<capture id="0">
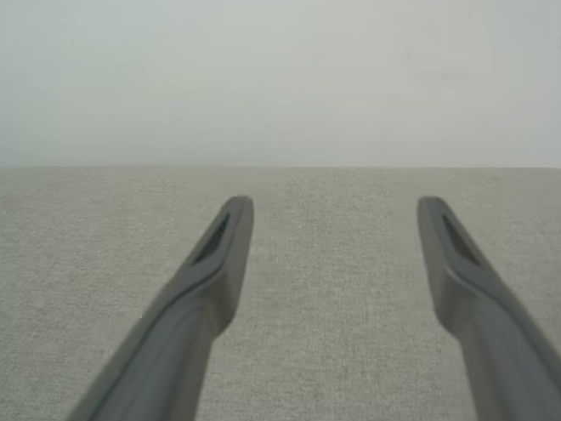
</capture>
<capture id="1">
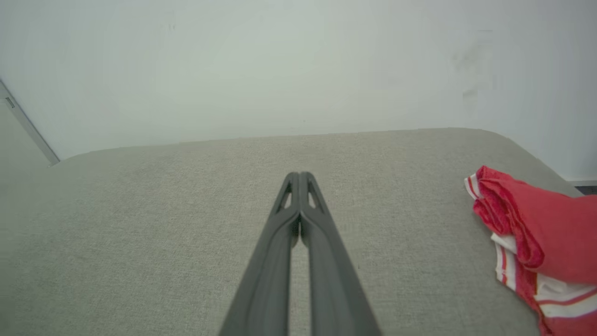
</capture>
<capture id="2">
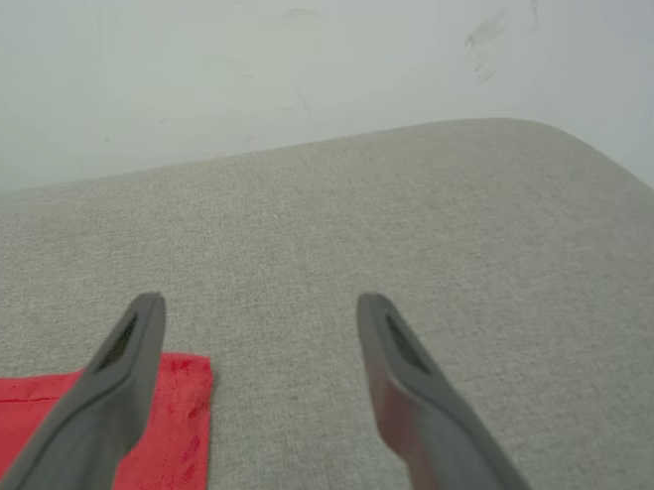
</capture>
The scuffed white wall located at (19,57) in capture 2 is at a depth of forty-seven centimetres.
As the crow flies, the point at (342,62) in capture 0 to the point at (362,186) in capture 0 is twenty-three centimetres.
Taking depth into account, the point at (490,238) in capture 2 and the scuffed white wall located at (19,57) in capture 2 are forty-nine centimetres apart.
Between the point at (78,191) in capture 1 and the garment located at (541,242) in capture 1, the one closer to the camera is the garment located at (541,242) in capture 1.
